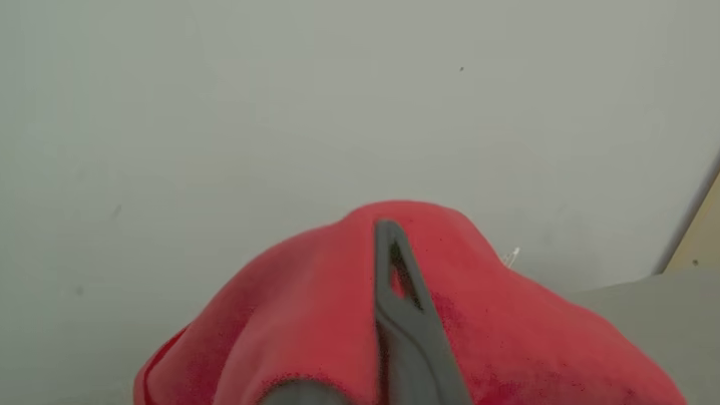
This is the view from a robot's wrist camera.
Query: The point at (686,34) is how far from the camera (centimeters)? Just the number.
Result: 58.5
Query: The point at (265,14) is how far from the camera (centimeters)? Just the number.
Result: 37.2
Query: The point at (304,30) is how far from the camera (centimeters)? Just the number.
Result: 39.0
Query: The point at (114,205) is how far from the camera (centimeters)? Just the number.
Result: 39.5
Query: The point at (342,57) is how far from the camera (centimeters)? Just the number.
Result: 41.5
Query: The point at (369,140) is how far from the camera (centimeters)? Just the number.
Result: 47.2
